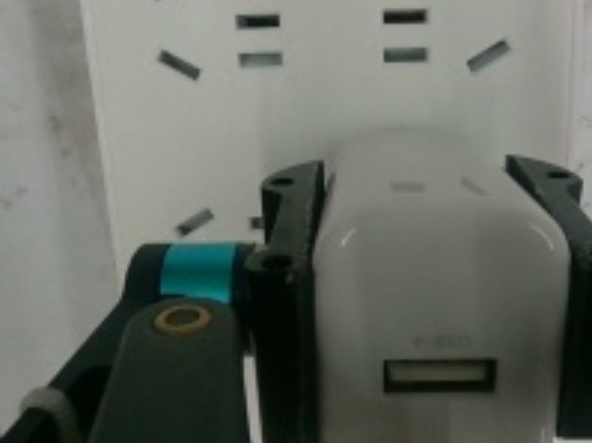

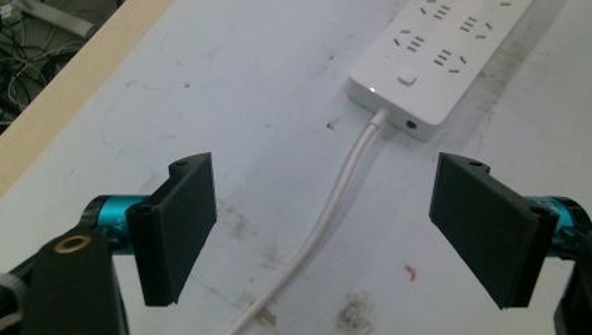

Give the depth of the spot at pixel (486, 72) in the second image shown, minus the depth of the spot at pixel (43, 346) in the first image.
4.2 inches
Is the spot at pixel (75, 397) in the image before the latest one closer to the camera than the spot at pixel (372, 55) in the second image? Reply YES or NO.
YES
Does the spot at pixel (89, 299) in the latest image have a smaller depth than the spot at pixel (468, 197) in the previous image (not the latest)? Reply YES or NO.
YES
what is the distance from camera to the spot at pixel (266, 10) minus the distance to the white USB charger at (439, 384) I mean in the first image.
approximately 1.2 inches
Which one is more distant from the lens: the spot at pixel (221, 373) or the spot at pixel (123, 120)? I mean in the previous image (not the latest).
the spot at pixel (123, 120)
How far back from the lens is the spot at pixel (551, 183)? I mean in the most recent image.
approximately 9.2 inches
